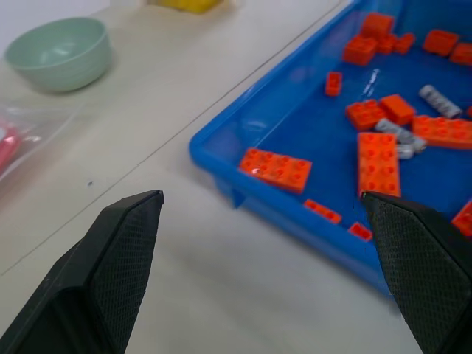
camera to the orange brick at pixel (399,110) distance pls

~28.2 centimeters.

the depth at the battery at pixel (438,101)?

~28.9 centimeters.

Please check if the orange brick at pixel (399,110)'s width goes beyond 2.1 centimeters. (Y/N)

Y.

